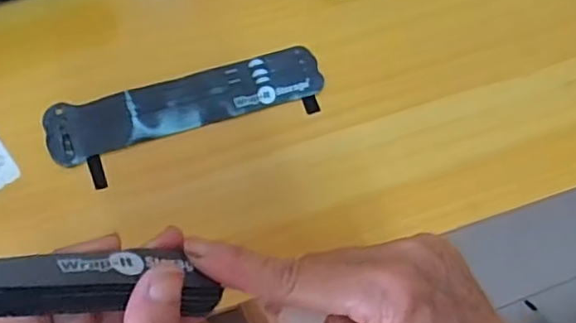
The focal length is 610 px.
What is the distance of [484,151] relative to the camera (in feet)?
1.495

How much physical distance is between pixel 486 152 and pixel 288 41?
0.559 feet

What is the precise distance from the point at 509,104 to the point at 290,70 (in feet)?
0.550

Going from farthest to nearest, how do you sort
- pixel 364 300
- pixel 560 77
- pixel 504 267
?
pixel 504 267, pixel 560 77, pixel 364 300

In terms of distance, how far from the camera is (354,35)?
1.574 ft

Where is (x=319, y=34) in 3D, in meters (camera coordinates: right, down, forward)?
(0.024, -0.099, 0.477)

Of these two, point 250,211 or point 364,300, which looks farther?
point 250,211

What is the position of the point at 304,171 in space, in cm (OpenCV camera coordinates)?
(1.2, 0.7, 43.4)

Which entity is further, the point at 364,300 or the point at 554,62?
the point at 554,62

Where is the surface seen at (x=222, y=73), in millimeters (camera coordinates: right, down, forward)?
(-49, -66, 459)

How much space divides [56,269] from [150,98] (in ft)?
0.850

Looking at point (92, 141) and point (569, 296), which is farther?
point (569, 296)

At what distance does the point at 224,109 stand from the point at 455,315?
26.6 cm

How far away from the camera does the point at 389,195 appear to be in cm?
43.4

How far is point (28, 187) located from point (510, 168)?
1.135 feet

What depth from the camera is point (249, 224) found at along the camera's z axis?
1.394 feet

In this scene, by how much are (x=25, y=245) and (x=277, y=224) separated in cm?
17.1

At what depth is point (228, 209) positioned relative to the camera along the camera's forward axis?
427 mm

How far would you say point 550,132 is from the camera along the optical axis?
0.461m

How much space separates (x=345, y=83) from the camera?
1.518 ft

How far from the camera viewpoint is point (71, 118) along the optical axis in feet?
1.451

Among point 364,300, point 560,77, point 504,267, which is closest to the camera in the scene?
point 364,300

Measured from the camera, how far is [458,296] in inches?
9.26
